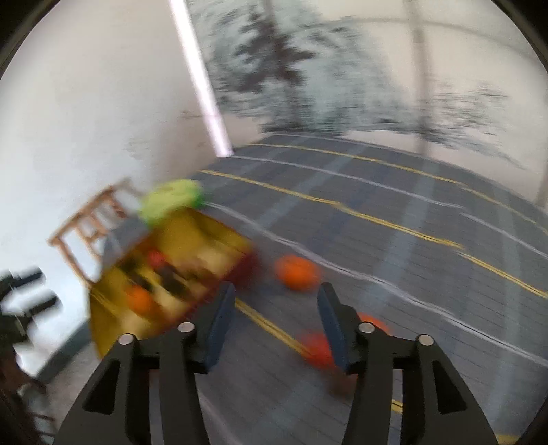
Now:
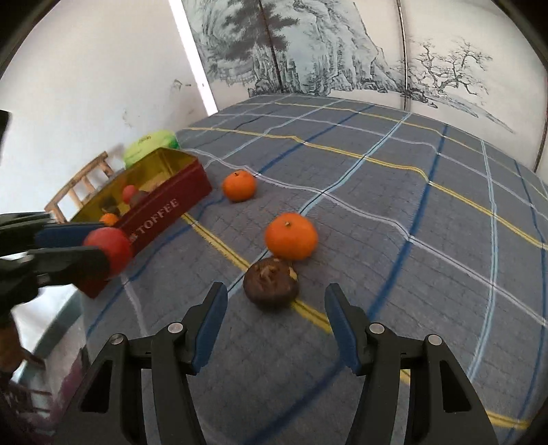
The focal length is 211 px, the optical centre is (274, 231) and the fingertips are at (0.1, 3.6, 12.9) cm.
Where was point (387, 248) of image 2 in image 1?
[441, 335]
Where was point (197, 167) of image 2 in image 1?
[249, 254]
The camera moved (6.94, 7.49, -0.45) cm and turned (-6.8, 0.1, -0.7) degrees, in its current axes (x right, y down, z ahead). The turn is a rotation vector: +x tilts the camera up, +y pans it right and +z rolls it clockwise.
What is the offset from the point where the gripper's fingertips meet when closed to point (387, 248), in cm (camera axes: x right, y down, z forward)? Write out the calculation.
In image 1: (441, 335)
Lens distortion: too large to triangulate
Estimated depth ≈ 16.1 cm
Right of the camera ≈ 9.6 cm
Down from the camera ≈ 1.4 cm
Offset = (right, down, depth) - fingertips = (9.6, 1.4, 16.1) - (0.1, 3.6, 12.9) = (9.5, -2.2, 3.2) cm
Between the fingers? no
